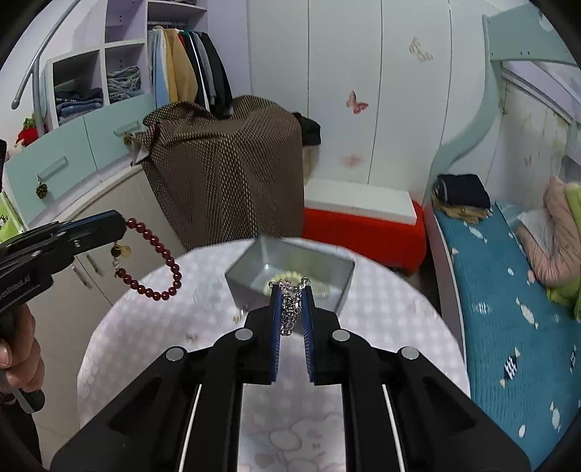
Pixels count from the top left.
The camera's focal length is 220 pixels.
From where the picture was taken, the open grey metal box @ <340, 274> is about 30 centimeters away.
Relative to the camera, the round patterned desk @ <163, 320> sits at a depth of 28 centimeters.
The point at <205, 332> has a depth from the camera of 27 centimeters.
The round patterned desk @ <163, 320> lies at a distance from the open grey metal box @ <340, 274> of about 27 centimeters.
